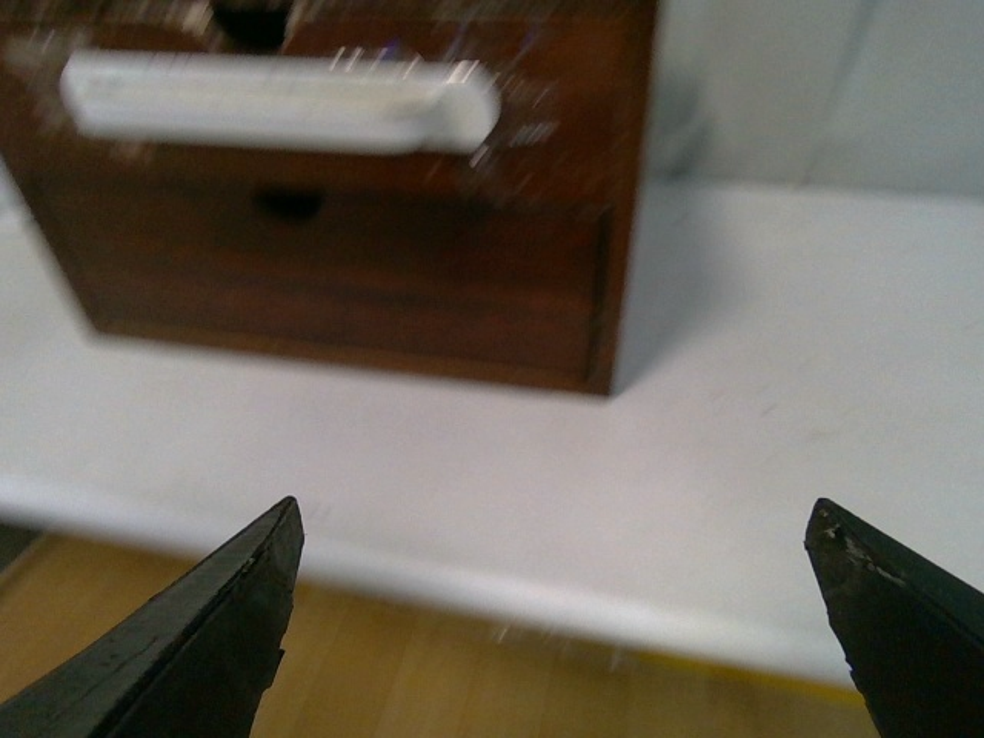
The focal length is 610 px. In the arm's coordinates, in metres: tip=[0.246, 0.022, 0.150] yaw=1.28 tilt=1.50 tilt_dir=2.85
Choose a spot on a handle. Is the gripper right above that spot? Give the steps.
Handle: pixel (277, 103)
Going straight down, the gripper lands: below the picture
Gap right in the picture ≈ -0.095 m
Gap up in the picture ≈ 0.192 m
Picture right, in the arm's axes = (cos(yaw), sin(yaw)) = (cos(1.28), sin(1.28)) = (0.287, 0.958)
Picture up, in the arm's axes = (-sin(yaw), cos(yaw)) = (-0.958, 0.287)
Move = gap right · picture right + gap up · picture up = -0.095 · (0.287, 0.958) + 0.192 · (-0.958, 0.287) = (-0.211, -0.036) m
New position = tip + move = (0.246, 0.022) + (-0.211, -0.036) = (0.035, -0.014) m
Length of the move = √((-0.211)² + (-0.036)²) = 0.214 m
Lined up (within 0.02 m)? 0.214 ≥ 0.02, so no
